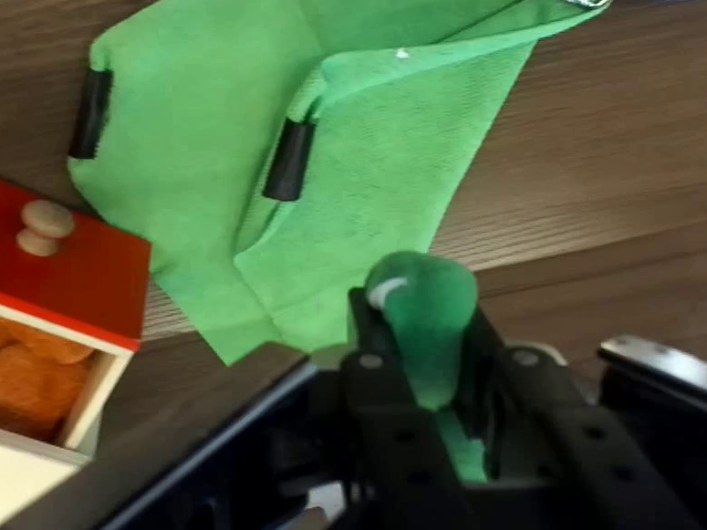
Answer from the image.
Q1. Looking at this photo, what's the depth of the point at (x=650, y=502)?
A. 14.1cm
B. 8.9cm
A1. B

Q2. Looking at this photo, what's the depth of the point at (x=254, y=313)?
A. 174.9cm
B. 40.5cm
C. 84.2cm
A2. B

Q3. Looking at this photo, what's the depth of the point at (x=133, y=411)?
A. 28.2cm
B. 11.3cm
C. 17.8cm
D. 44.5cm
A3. D

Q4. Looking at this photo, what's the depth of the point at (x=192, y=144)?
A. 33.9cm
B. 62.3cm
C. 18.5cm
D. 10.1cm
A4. A

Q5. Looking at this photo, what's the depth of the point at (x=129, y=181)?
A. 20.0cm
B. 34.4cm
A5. B

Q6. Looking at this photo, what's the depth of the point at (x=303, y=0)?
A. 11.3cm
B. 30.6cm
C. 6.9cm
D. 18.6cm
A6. B

